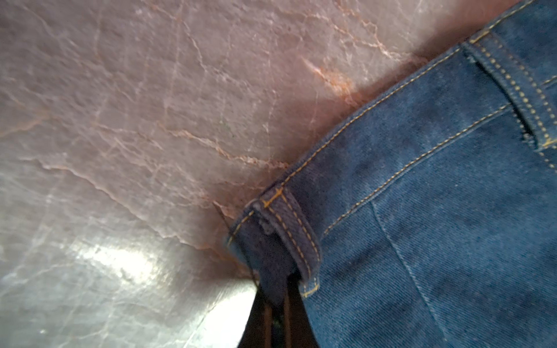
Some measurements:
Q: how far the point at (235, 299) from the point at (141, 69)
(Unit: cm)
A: About 10.8 cm.
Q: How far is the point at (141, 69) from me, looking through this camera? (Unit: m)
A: About 0.081 m.
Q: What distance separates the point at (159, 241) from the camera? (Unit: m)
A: About 0.089 m.
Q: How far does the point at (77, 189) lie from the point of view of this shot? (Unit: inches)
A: About 3.1 in.
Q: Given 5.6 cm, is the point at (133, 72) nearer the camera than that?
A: No.
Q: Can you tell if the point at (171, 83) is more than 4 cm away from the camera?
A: Yes.
